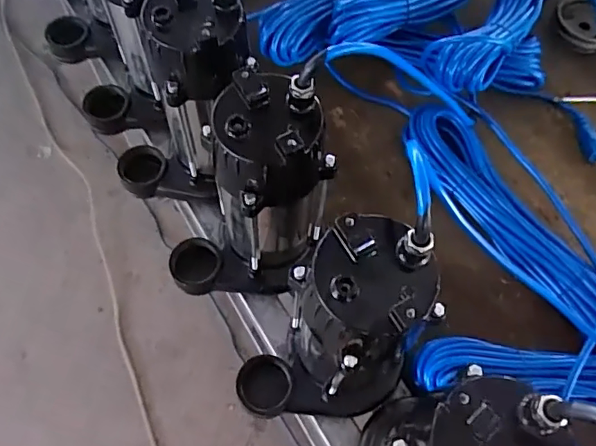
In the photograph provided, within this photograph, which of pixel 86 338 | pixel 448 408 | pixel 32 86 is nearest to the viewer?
pixel 448 408

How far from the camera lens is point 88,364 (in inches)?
54.01

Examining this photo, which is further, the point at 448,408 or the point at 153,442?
the point at 153,442

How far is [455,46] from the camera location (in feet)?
2.050

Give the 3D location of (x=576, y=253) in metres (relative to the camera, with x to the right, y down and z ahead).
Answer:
(0.299, 0.033, 0.578)

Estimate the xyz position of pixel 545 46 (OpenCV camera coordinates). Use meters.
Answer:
(0.338, -0.242, 0.735)

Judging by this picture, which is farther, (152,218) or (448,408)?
(152,218)

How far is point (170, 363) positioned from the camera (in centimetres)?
136.9

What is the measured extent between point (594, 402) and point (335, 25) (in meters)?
0.485

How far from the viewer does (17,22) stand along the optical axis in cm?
195.8

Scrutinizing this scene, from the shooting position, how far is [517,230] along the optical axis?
0.597 meters

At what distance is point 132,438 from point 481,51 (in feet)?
3.757

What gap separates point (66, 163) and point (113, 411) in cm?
77.8

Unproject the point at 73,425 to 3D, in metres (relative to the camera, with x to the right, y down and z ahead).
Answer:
(-0.542, 0.490, 1.301)

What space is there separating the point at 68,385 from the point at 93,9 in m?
0.976

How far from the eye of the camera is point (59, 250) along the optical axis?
1524 millimetres

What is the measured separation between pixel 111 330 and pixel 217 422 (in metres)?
0.375

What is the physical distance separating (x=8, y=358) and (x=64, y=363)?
0.168m

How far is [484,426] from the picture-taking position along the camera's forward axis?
308 mm

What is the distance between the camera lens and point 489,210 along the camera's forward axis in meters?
0.607

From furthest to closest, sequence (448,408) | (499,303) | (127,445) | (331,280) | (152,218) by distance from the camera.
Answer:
(152,218) > (127,445) > (499,303) > (331,280) > (448,408)

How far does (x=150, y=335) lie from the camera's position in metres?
1.407
